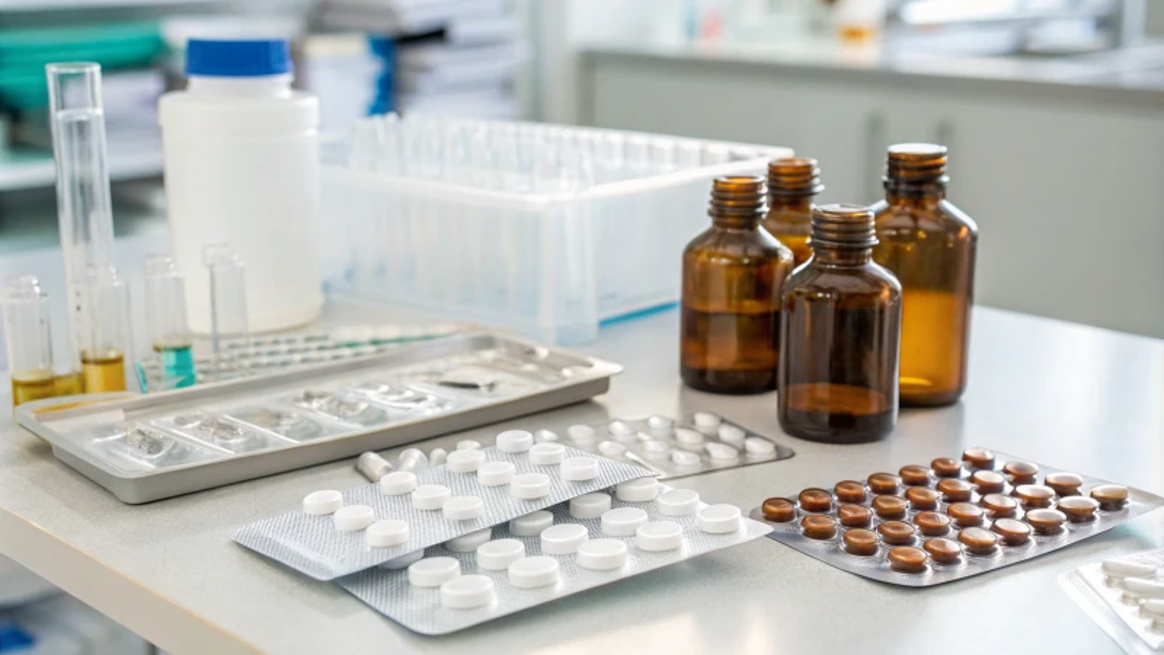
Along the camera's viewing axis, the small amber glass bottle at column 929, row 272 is 70.4 cm out.
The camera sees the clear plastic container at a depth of 78.4 cm.
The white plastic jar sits 78.4 cm from the camera.
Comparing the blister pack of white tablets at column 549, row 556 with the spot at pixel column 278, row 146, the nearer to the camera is the blister pack of white tablets at column 549, row 556.
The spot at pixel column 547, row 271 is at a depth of 77.3 cm.
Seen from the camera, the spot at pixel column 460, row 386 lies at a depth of 70.0 cm.
